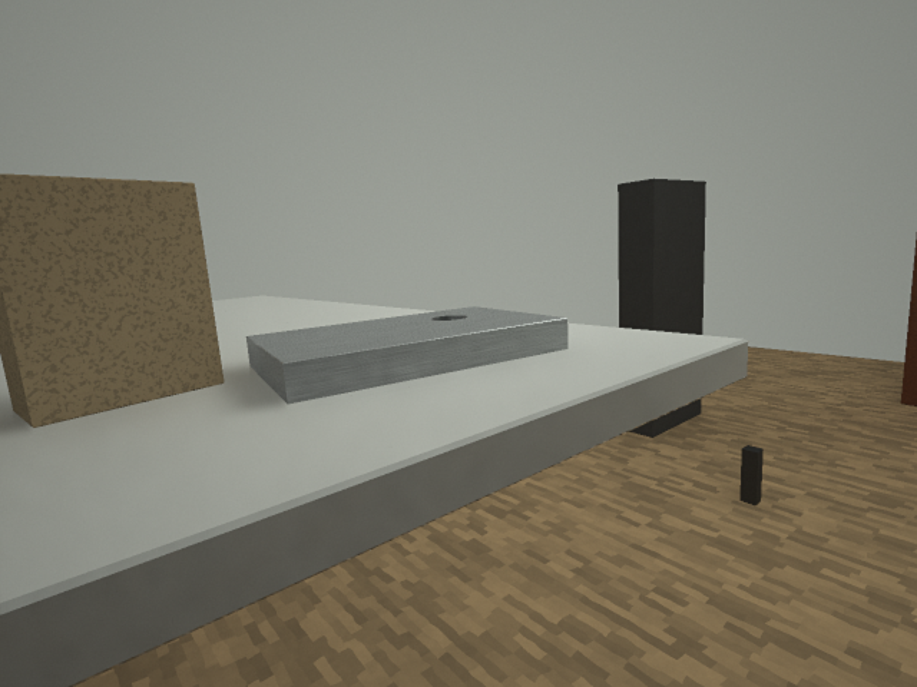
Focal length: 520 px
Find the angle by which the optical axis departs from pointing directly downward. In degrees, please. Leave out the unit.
80
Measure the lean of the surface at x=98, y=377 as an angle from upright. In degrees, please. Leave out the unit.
0
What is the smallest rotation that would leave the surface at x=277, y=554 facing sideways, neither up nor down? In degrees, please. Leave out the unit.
0
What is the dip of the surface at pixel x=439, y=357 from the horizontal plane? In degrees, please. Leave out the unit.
90
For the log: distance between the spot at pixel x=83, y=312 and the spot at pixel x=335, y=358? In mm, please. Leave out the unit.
137
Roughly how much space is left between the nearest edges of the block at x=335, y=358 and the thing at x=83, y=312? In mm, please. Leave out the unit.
23
